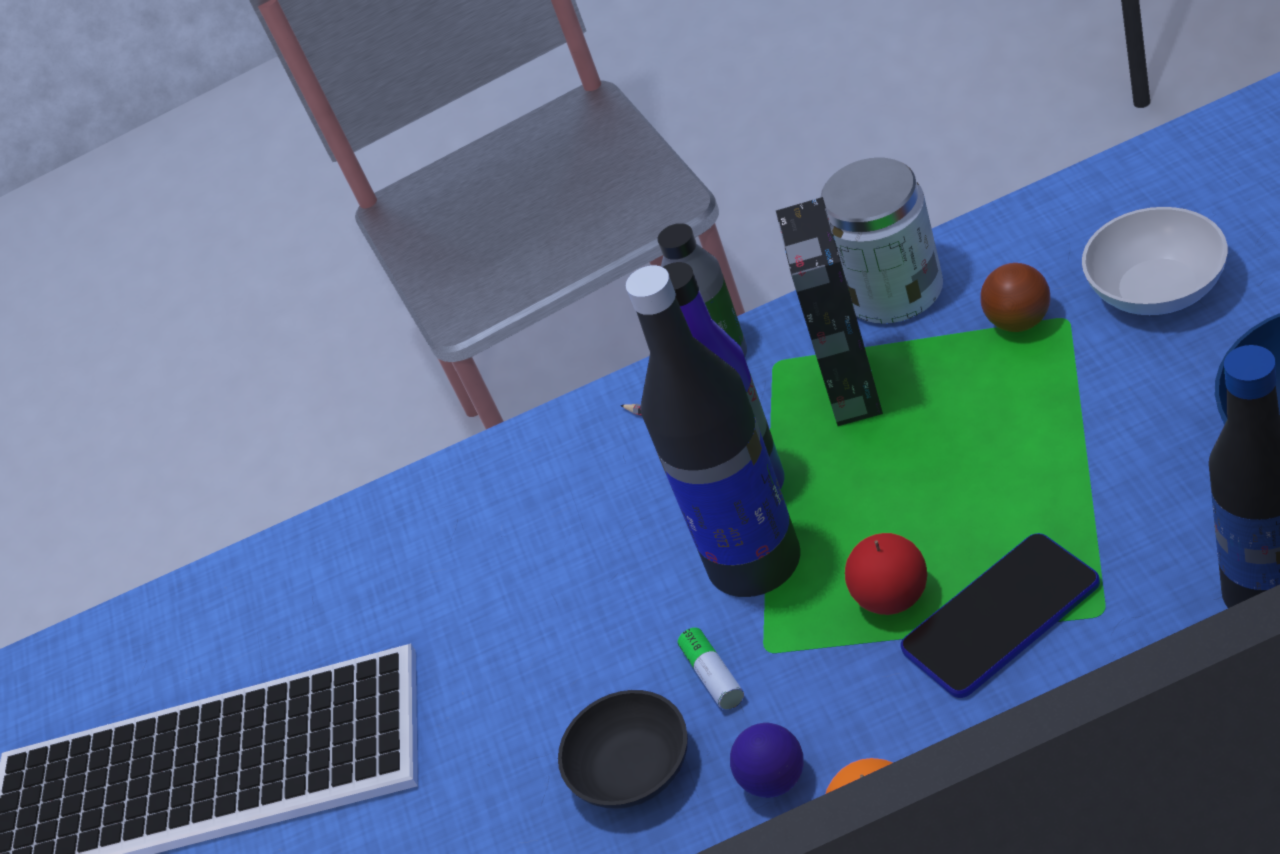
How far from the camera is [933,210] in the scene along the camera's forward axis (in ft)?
10.091

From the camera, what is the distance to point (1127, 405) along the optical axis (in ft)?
4.747

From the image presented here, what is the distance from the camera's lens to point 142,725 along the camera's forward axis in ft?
4.885

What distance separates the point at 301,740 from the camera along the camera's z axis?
4.695 feet

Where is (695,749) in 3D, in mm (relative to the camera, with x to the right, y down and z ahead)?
(40, 234, 1342)

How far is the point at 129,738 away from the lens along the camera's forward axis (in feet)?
4.867

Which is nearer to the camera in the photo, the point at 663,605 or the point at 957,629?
the point at 957,629

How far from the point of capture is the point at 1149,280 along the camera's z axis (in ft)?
5.006

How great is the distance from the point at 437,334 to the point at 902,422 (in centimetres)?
110.8

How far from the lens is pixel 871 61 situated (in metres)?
3.403

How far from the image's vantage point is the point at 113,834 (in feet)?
4.660

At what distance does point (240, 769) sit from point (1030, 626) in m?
0.611

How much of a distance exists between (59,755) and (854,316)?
28.65 inches

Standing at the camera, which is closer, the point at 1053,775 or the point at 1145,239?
the point at 1053,775

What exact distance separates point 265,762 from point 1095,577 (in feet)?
2.109

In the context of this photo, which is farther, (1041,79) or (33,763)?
(1041,79)

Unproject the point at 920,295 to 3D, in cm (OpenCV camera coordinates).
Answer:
(23.7, -11.1, 156.1)
